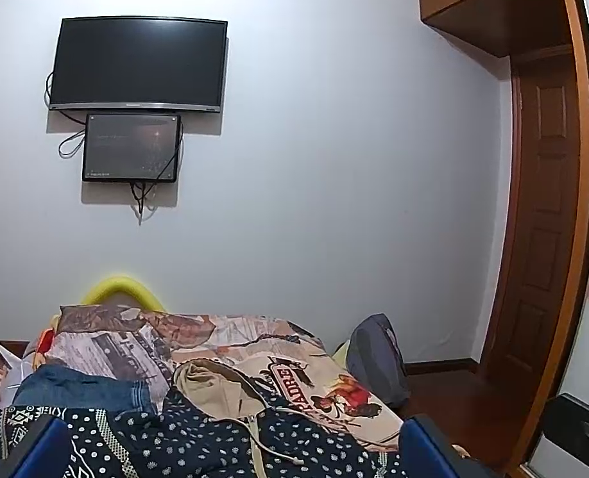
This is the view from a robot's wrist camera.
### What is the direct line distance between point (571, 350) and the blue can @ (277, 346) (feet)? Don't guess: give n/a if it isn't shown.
n/a

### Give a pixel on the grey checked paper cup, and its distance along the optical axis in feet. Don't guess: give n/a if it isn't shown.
n/a

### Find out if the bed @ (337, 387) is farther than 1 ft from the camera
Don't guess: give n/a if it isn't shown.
yep

